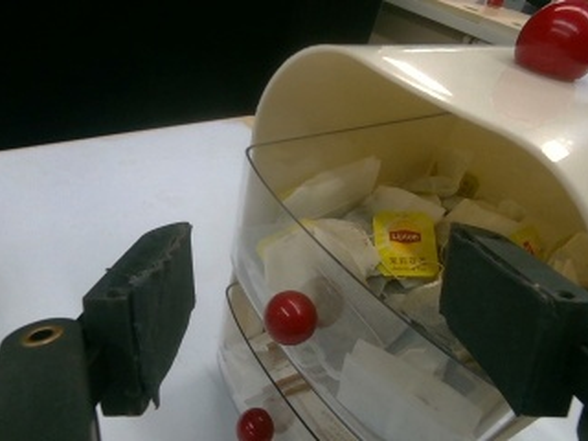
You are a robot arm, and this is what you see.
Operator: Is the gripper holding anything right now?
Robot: No, its dark jaws are open and nothing is gripped between them.
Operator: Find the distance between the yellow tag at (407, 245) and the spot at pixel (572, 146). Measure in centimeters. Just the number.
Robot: 9.1
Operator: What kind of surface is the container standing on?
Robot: It is standing on a plain white tabletop.
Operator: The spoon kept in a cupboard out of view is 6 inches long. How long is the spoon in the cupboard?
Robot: 6 inches
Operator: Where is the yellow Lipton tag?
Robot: It is among the tea bags inside the cream-coloured container with the clear front.
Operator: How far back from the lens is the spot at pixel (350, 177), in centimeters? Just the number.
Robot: 18.6
